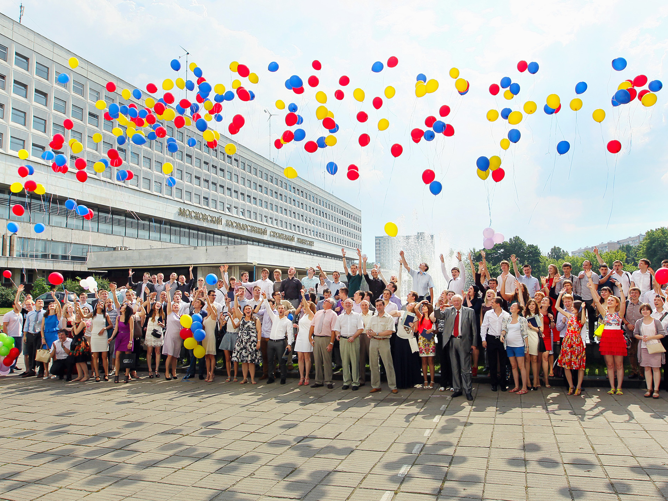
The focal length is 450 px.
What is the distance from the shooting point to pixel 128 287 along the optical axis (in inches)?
470

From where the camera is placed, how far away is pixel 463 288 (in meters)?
9.57

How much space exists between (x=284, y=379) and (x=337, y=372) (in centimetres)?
121

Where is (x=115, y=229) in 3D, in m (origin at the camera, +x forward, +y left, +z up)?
(43.34, 21.10, 2.06)

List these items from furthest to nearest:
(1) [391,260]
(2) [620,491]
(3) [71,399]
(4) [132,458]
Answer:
(1) [391,260] → (3) [71,399] → (4) [132,458] → (2) [620,491]

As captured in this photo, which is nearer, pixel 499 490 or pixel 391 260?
pixel 499 490

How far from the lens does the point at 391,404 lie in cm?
728

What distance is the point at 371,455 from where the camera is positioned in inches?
193

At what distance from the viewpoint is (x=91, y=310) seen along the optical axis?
38.6ft

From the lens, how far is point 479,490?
3.95 metres

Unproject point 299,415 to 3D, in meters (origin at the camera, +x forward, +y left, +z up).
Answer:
(6.71, 0.52, -2.47)

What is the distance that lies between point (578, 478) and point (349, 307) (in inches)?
198

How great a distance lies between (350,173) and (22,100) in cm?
3628

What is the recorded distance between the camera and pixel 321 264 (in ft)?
192

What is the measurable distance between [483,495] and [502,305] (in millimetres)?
5021

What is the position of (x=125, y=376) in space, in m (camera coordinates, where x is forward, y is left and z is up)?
(9.91, 4.60, -2.79)

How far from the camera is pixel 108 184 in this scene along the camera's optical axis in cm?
4231

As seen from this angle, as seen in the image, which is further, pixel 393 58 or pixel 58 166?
pixel 58 166

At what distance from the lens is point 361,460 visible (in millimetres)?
4765

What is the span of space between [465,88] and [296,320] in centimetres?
678

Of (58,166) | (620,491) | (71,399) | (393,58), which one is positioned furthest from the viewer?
(58,166)

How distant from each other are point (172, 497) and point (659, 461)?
4.75 meters

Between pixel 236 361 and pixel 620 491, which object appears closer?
pixel 620 491
